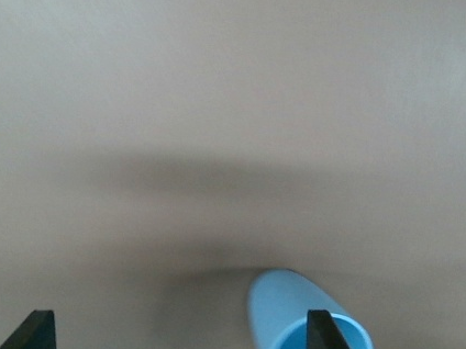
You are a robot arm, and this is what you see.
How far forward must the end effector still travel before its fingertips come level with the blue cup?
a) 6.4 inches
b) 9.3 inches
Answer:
a) 6.4 inches
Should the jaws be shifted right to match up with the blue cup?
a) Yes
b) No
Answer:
a) Yes
